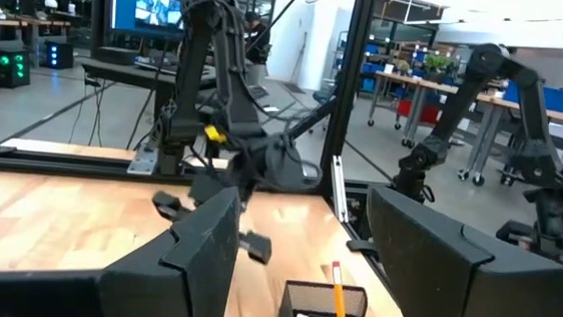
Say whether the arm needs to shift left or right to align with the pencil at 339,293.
right
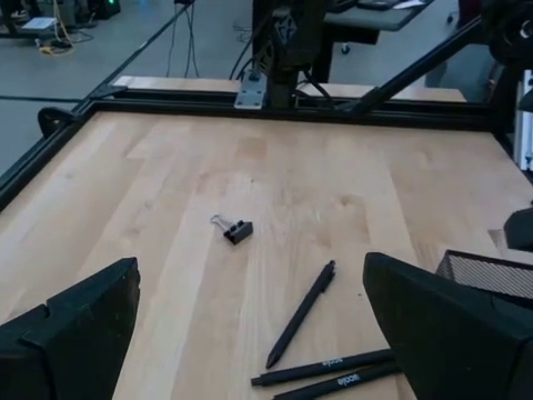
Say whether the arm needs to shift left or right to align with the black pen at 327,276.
right
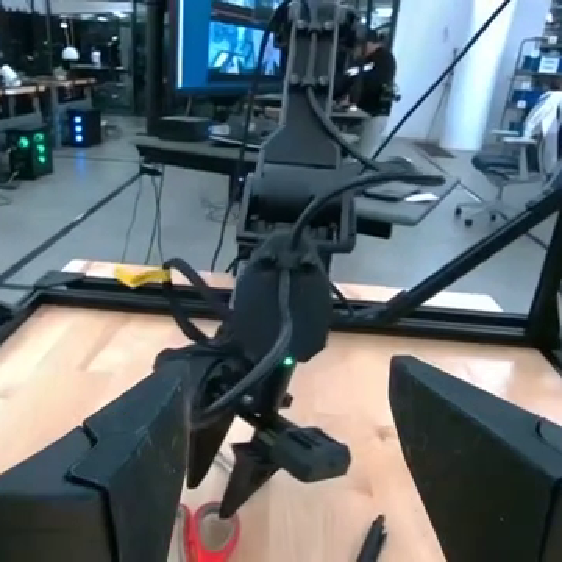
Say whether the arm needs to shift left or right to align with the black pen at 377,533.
right
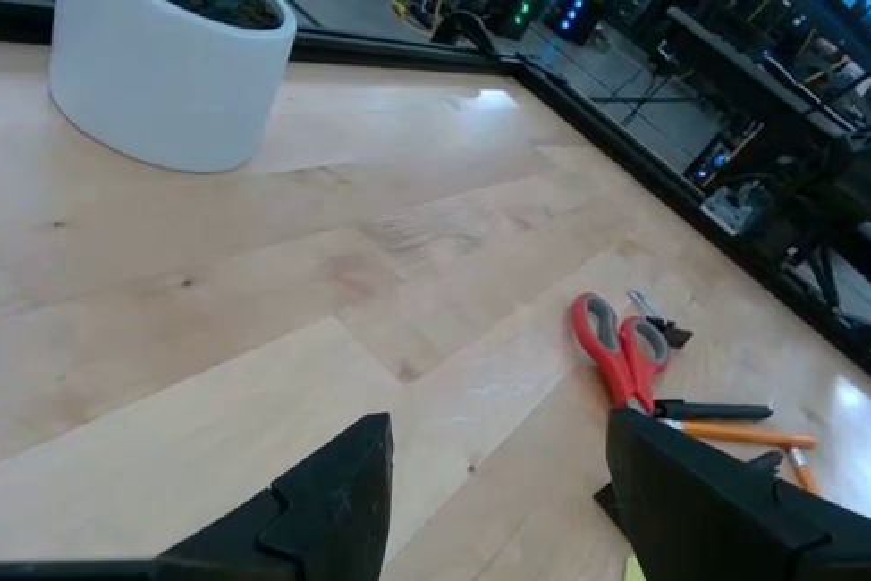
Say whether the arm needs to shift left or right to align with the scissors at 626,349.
right
